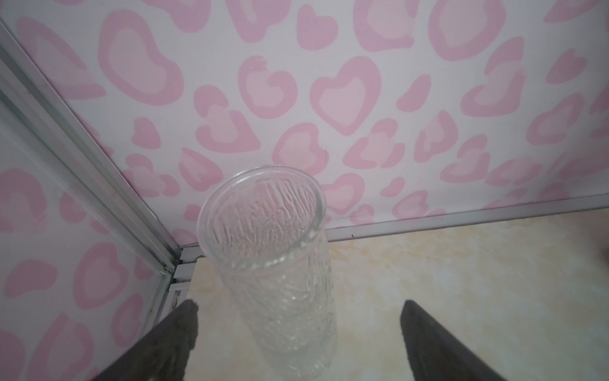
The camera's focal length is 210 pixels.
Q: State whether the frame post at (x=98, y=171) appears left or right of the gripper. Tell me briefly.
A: Going by the photo, left.
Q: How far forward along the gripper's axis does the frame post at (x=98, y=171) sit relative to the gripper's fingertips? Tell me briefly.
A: 16.5 cm from the fingertips.
